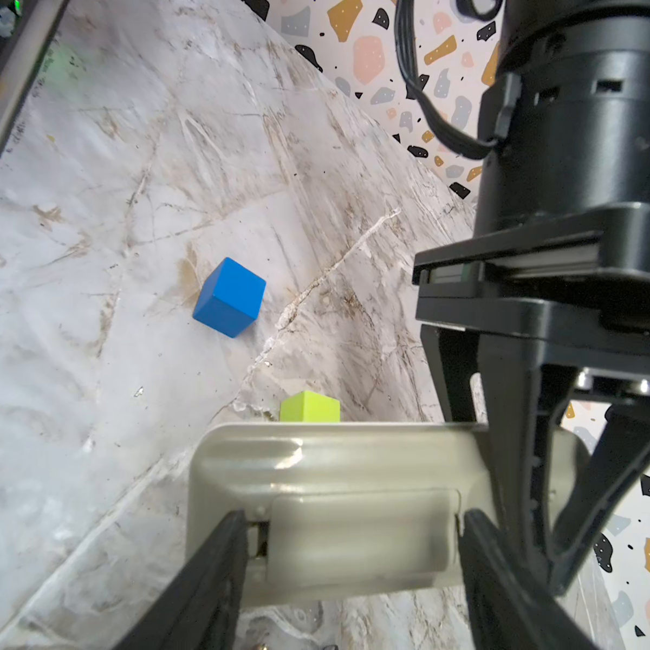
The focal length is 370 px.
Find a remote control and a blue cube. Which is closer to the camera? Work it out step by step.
Remote control: pixel (338, 467), depth ~ 10.3 cm
Blue cube: pixel (229, 297), depth ~ 21.5 cm
Compare the depths: 10.3 < 21.5
Answer: remote control
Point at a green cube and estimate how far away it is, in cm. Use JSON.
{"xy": [310, 407], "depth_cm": 22.8}
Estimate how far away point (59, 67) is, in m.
0.228
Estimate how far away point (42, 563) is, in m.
0.143
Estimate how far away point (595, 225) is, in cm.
7.5
